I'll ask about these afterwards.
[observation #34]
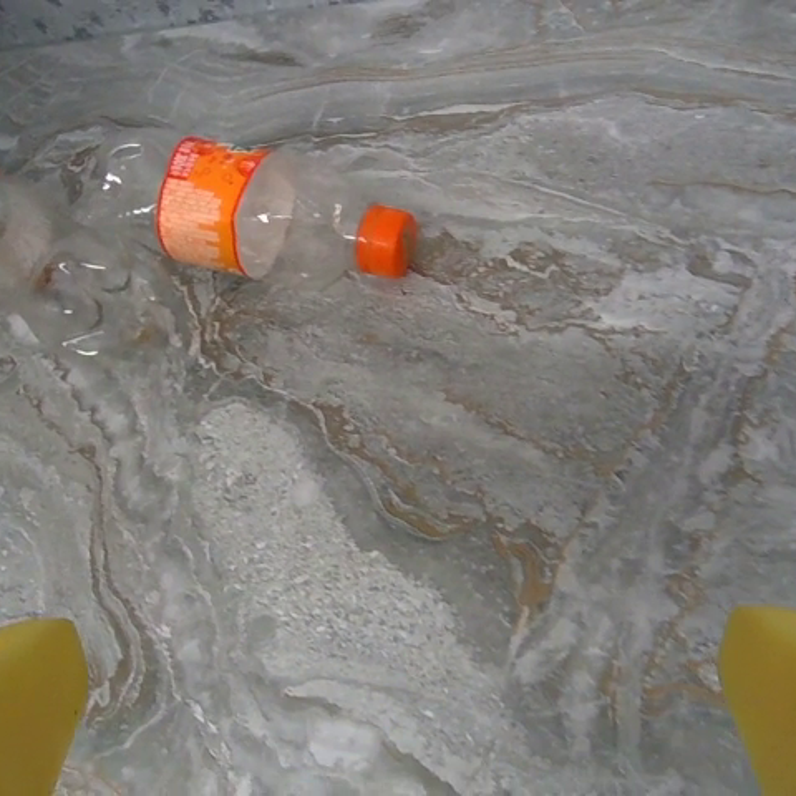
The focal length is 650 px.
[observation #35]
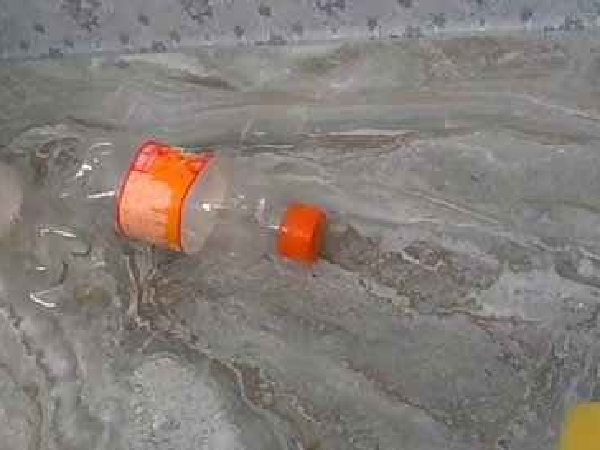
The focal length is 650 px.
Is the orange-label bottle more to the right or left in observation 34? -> left
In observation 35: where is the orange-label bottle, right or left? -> left
